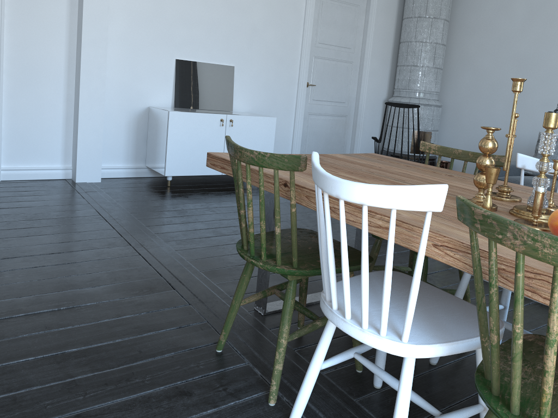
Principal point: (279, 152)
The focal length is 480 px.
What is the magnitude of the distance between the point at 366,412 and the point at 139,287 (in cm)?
125

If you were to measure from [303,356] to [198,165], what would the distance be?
3040 mm

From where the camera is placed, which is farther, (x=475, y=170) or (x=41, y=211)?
(x=41, y=211)

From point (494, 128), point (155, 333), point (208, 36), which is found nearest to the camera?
point (494, 128)

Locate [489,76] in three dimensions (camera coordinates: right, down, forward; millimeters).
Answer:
(2670, -959, 6099)

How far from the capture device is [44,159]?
4.42 meters

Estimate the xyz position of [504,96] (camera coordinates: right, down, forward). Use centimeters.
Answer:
(279, -68, 592)

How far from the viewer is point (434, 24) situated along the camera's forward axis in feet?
20.4

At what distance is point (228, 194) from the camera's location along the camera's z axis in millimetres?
4527

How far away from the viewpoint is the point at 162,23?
4834 mm

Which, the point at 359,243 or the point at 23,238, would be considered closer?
the point at 359,243

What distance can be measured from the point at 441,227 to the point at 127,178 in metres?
4.13

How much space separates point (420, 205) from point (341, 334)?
3.99ft

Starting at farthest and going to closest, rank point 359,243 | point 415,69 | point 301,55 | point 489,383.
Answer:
point 415,69 → point 301,55 → point 359,243 → point 489,383

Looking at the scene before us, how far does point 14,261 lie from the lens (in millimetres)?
2500

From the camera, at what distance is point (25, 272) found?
2374mm

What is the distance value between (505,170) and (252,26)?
13.8ft

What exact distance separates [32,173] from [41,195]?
59cm

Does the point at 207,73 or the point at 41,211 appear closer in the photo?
the point at 41,211

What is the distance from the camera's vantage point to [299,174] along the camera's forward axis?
1.73 metres

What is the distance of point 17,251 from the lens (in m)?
2.63

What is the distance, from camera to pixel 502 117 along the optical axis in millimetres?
5952

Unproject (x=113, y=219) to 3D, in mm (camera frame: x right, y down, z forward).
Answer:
(-1168, 479, 3389)
